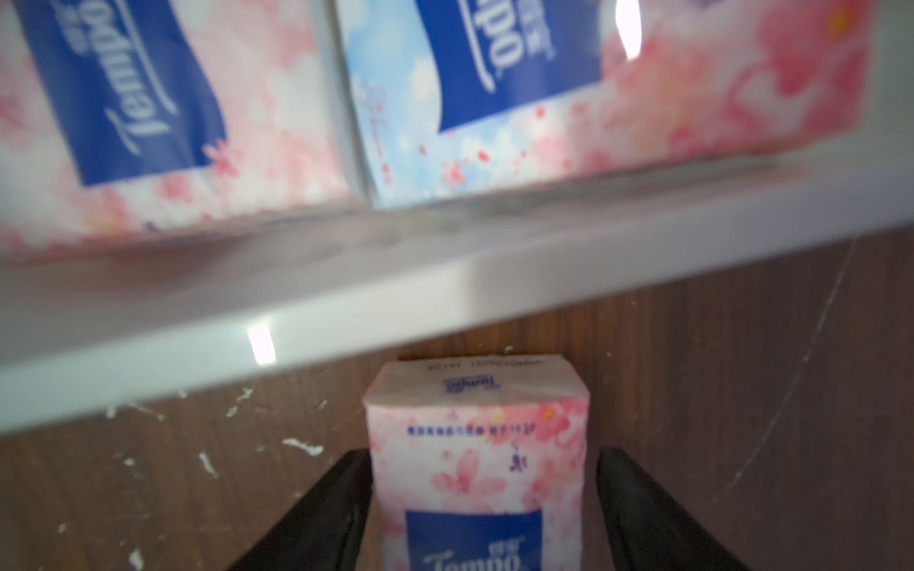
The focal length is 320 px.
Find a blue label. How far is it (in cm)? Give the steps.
Pixel: (474, 538)
Edges: (407, 541), (541, 541)
Size in pixels = 541 - 407 = 134 px
Actual size ≈ 3.2 cm
Depth = focal length * actual size / size in pixels = 320 * 3.2 / 134 = 7.6 cm
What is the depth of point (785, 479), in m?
0.109
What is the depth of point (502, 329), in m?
0.096
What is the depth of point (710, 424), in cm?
10.4
